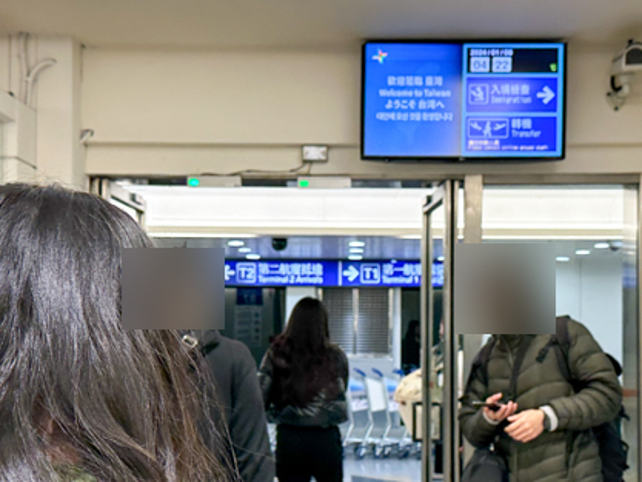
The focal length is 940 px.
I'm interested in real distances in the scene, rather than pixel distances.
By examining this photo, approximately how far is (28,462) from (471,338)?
12.7ft

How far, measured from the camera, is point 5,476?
0.68m

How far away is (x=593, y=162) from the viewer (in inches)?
171

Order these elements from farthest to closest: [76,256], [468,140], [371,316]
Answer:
[371,316]
[468,140]
[76,256]

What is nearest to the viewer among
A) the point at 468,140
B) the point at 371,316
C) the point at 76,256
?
the point at 76,256

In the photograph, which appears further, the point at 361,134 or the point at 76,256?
the point at 361,134

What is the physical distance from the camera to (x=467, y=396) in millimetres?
3152

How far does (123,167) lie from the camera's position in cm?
440

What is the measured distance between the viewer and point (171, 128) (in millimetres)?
4385

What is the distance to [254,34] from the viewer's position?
13.8ft

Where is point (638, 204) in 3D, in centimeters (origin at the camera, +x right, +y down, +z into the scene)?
(146, -17, 436)

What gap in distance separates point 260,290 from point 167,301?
269 inches

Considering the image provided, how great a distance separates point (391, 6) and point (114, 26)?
47.4 inches

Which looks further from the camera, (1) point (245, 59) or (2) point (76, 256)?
(1) point (245, 59)

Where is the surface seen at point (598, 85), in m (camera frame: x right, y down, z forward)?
(1.27, -0.71, 4.35)

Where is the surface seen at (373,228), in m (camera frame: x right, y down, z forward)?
(0.43, -0.09, 7.67)

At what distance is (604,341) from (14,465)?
4019mm

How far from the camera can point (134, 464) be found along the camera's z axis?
2.40 feet

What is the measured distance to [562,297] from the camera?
4.37 metres

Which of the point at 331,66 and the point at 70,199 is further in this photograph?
the point at 331,66

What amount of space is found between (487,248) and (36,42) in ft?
7.51

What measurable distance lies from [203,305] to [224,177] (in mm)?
3402

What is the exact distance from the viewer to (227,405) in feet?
9.26
